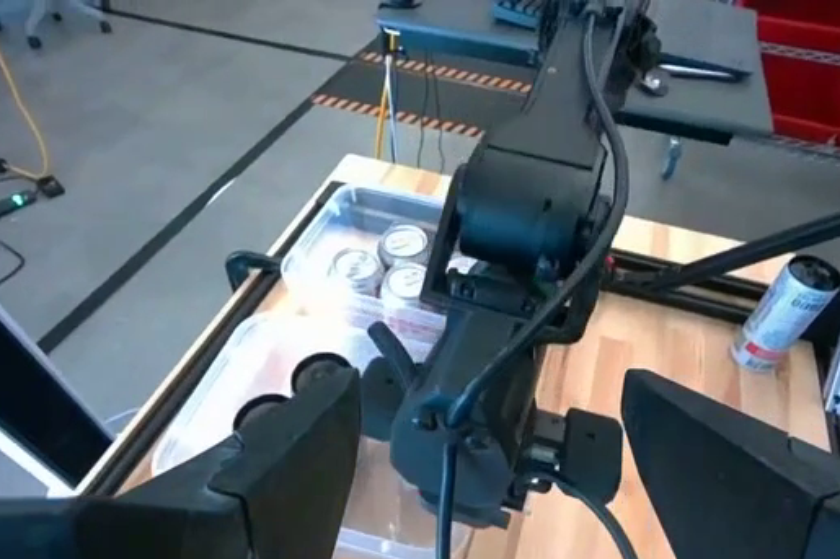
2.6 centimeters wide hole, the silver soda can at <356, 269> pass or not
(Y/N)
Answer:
N
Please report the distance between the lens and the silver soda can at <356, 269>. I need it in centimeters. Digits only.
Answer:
60.0
